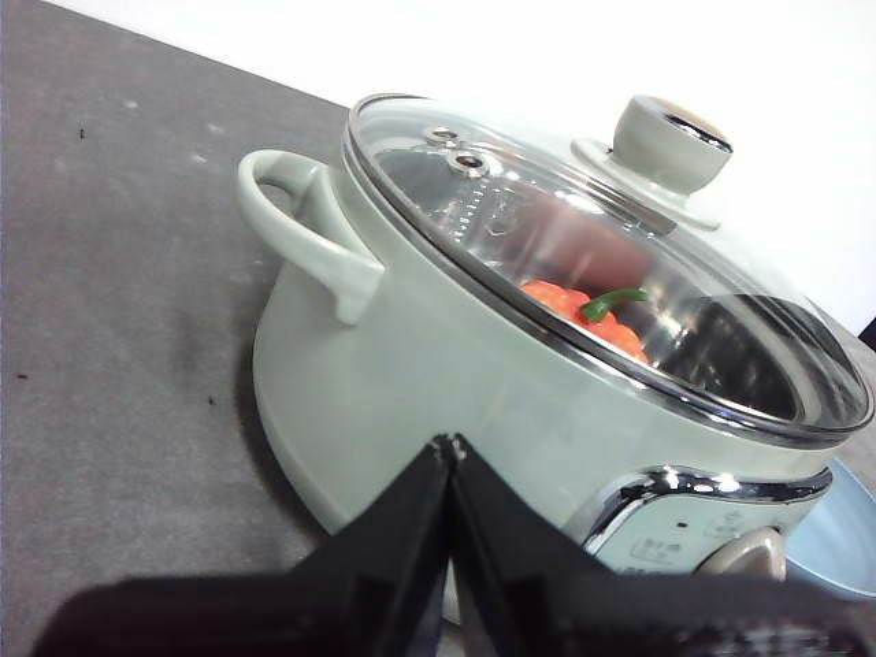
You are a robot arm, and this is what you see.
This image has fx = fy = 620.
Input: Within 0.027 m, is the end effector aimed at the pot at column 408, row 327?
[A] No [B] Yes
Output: [B] Yes
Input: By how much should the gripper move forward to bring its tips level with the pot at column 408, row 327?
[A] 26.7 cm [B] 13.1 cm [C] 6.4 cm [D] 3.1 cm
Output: [C] 6.4 cm
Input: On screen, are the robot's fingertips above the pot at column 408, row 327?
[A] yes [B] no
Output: [B] no
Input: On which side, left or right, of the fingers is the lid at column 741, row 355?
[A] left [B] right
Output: [B] right
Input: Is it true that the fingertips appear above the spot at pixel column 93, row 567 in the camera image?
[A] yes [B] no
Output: [A] yes
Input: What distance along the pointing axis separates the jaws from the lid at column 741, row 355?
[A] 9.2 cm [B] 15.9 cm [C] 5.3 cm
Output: [B] 15.9 cm
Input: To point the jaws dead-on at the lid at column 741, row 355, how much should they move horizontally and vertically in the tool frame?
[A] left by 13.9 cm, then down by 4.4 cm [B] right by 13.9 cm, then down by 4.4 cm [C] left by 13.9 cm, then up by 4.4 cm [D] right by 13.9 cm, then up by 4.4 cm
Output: [B] right by 13.9 cm, then down by 4.4 cm
